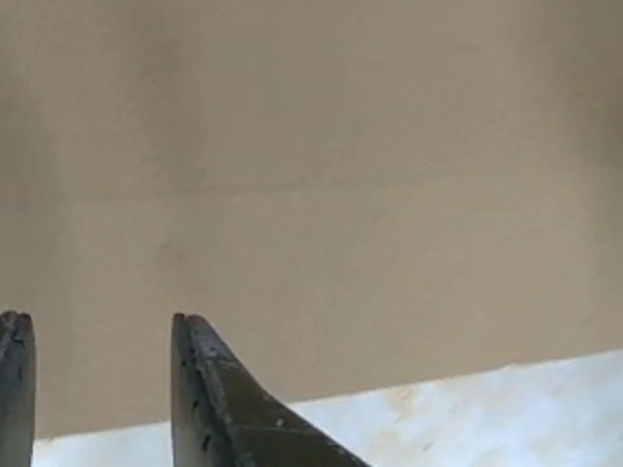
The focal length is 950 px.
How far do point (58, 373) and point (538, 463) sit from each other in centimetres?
22.0

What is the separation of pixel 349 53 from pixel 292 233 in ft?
0.15

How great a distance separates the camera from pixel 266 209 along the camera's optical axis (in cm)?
23.3

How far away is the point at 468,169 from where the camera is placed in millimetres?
261

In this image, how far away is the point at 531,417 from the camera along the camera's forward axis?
0.37m

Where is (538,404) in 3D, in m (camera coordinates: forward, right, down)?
(0.371, 0.079, 0.062)

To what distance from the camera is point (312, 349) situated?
9.73 inches

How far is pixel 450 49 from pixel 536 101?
31 mm

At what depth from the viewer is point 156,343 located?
0.22 meters

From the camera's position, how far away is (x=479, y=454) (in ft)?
1.18

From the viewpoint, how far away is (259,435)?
0.10 meters

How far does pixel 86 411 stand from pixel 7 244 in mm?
45

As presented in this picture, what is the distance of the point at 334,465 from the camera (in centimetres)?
9.1

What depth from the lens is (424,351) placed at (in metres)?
0.27

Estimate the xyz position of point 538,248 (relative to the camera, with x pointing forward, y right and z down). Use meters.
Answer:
(0.277, 0.059, 0.004)

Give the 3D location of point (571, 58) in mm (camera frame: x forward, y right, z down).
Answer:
(274, 67, -47)
